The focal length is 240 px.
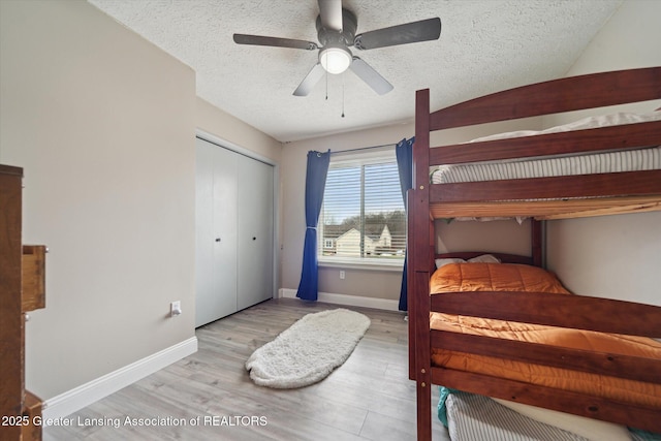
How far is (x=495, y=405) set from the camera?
3.37 feet

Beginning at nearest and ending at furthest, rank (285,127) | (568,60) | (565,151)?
(565,151), (568,60), (285,127)

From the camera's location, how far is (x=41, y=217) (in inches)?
49.6

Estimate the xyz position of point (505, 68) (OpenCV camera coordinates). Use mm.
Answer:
(1461, -1267, 2004)

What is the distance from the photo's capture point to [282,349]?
1.98 m

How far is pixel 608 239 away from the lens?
149cm

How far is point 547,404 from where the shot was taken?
0.85 m

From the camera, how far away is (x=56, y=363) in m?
1.30

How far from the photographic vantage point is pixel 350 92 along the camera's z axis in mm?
2340

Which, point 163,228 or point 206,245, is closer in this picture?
point 163,228

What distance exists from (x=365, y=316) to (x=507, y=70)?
2736 millimetres

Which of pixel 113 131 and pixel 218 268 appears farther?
pixel 218 268

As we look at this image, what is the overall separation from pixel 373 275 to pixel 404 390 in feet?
5.51

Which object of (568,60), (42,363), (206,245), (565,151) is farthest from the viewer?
(206,245)

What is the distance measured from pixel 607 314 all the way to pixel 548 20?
1.80 m

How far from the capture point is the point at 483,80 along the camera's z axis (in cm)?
216

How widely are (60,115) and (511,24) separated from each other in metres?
2.78

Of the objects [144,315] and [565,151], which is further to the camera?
[144,315]

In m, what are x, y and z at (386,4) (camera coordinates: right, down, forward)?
(0.34, -1.29, 1.44)

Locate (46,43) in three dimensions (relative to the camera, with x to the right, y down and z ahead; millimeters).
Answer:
(-1529, -953, 1295)

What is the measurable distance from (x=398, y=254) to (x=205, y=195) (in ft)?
7.87

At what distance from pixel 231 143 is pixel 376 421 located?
112 inches

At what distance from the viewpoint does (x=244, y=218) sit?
10.2 feet
